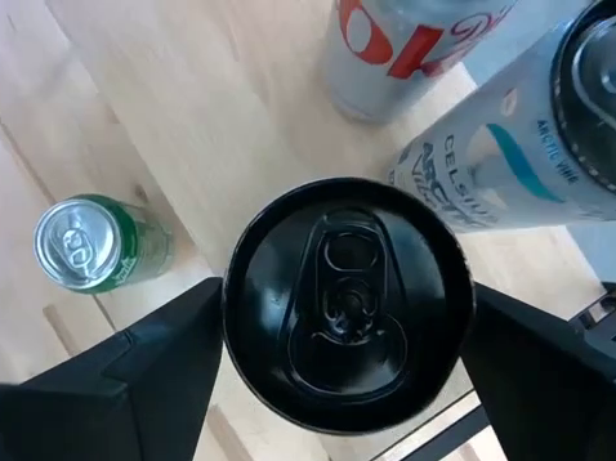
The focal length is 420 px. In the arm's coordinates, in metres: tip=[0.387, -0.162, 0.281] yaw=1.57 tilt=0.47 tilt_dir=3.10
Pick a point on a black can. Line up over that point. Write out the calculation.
Black can: pixel (342, 303)
Where the gripper would land: (347, 298)
Error right in the picture ≈ -0.004 m
Error up in the picture ≈ 0.000 m
Picture right, in the arm's axes = (cos(yaw), sin(yaw)) = (cos(1.57), sin(1.57)) = (0.001, 1.000)
Picture up, in the arm's axes = (-sin(yaw), cos(yaw)) = (-1.000, 0.001)
Move = error right × picture right + error up × picture up = -0.004 × (0.001, 1.000) + 0.000 × (-1.000, 0.001) = (0.000, -0.004) m
Target = tip + move = (0.387, -0.162) + (0.000, -0.004) = (0.387, -0.166) m
Distance to move = √(0.000² + (-0.004)²) = 0.004 m
Lined up to begin with (within 0.02 m)? 0.004 < 0.02, so yes
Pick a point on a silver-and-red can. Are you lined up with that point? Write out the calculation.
Silver-and-red can: pixel (406, 52)
Where the gripper would land: (347, 298)
Error right in the picture ≈ 0.028 m
Error up in the picture ≈ 0.092 m
Picture right, in the arm's axes = (cos(yaw), sin(yaw)) = (cos(1.57), sin(1.57)) = (0.001, 1.000)
Picture up, in the arm's axes = (-sin(yaw), cos(yaw)) = (-1.000, 0.001)
Move = error right × picture right + error up × picture up = 0.028 × (0.001, 1.000) + 0.092 × (-1.000, 0.001) = (-0.092, 0.028) m
Target = tip + move = (0.387, -0.162) + (-0.092, 0.028) = (0.295, -0.134) m
Distance to move = √((-0.092)² + 0.028²) = 0.096 m
Lined up (within 0.02 m)? 0.096 ≥ 0.02, so no
